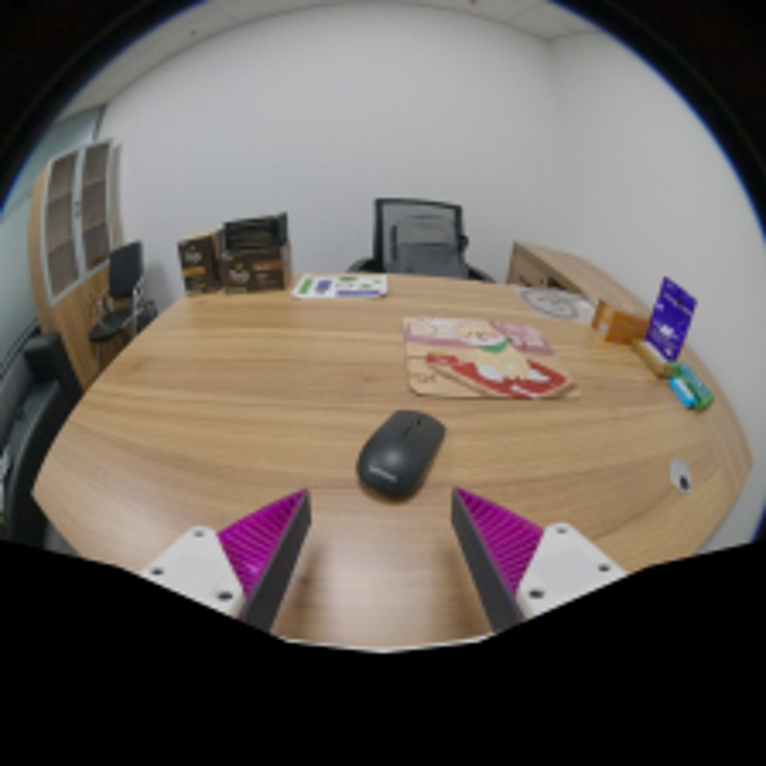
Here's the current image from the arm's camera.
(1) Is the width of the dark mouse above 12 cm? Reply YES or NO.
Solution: NO
